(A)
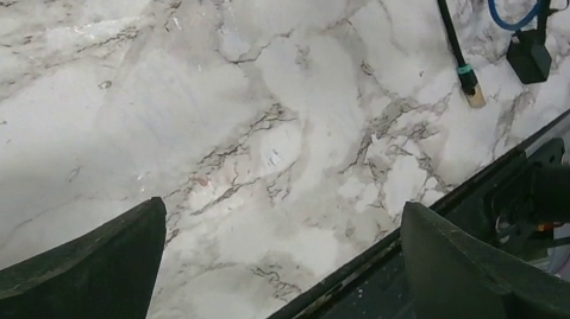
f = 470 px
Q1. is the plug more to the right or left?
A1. right

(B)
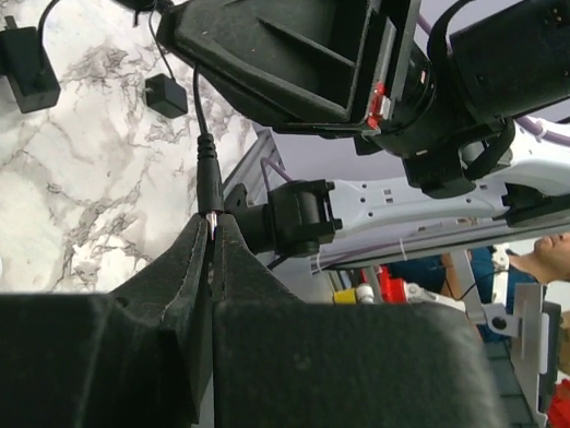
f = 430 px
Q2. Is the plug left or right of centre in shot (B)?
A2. left

